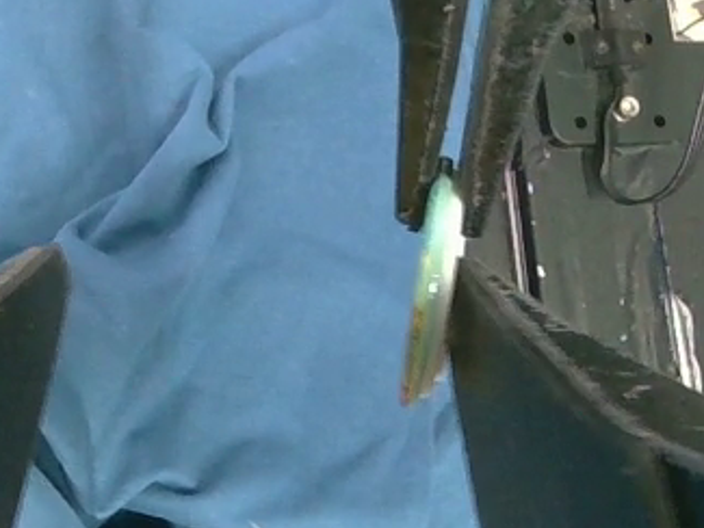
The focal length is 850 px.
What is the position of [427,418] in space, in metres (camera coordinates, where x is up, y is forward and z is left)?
(-0.058, 0.333, -0.028)

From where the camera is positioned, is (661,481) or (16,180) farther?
(16,180)

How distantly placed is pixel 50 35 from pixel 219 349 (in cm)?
14.7

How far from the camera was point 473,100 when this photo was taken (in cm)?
12.5

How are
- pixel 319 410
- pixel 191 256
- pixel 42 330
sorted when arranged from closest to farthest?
pixel 42 330
pixel 191 256
pixel 319 410

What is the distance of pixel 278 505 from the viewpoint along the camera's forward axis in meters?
0.286

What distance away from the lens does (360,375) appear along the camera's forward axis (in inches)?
13.14

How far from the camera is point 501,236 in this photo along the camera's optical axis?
0.386 metres

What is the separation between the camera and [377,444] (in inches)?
12.46

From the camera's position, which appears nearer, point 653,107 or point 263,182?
point 263,182

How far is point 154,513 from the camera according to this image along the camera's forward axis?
0.273 metres

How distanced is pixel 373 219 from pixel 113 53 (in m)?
0.129

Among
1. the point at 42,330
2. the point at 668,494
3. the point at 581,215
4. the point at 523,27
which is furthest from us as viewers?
the point at 581,215

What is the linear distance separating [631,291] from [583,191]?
0.049 m

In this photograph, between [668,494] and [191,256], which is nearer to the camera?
[668,494]

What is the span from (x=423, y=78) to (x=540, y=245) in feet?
0.893

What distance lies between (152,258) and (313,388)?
3.17 inches

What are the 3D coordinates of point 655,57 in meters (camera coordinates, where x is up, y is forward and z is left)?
(0.097, 0.398, -0.141)

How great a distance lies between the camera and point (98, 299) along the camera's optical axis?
247 millimetres

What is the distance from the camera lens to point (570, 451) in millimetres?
89

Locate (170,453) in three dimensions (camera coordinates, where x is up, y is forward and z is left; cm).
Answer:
(-6.1, 27.8, 5.9)

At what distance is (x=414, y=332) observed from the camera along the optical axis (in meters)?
0.137

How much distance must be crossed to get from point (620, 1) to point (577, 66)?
41mm
